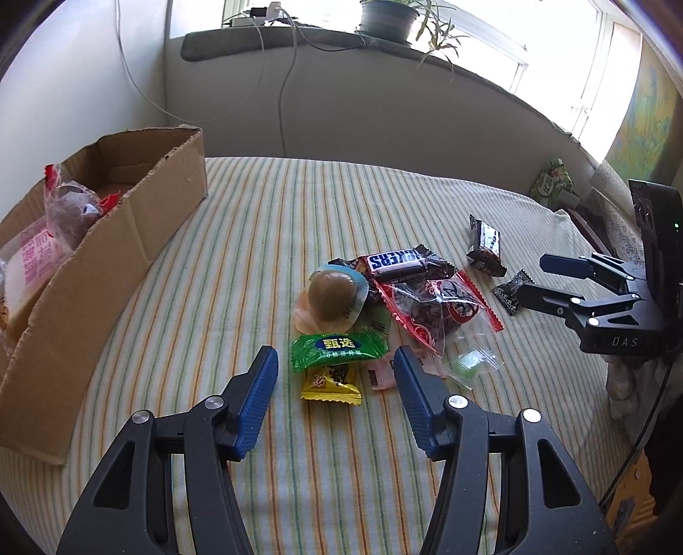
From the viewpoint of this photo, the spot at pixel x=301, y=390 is 119 mm away.
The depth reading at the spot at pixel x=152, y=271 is 148 mm.
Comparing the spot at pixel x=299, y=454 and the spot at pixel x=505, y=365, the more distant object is the spot at pixel x=505, y=365.
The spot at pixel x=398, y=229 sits 218 mm from the camera.
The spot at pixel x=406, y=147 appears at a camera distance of 600 mm.
